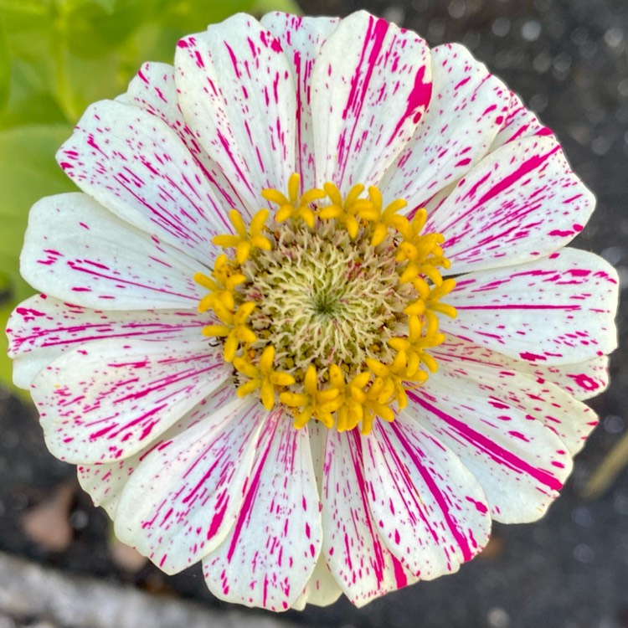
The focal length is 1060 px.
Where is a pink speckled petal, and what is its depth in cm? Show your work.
Position in the image: (271, 526)
Endpoints: (253, 604), (290, 417)
Size in the image = sqrt((290 - 253)^2 + (604 - 417)^2) = 191 px
True size ≈ 2.1 cm
Distance from the camera = focal length * true size / size in the image = 1060 * 2.1 / 191 = 11.7 cm
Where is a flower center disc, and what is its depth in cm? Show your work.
Position in the image: (328, 305)
Endpoints: (235, 212), (406, 403)
Size in the image = sqrt((406 - 235)^2 + (403 - 212)^2) = 256 px
True size ≈ 3.0 cm
Distance from the camera = focal length * true size / size in the image = 1060 * 3.0 / 256 = 12.4 cm
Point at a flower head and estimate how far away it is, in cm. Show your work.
Position in the image: (313, 309)
Endpoints: (74, 133), (556, 493)
Size in the image = sqrt((556 - 74)^2 + (493 - 133)^2) = 602 px
True size ≈ 6.8 cm
Distance from the camera = focal length * true size / size in the image = 1060 * 6.8 / 602 = 12.0 cm
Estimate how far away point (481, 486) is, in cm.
12.2
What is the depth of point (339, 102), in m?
0.12
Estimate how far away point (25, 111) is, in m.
0.16
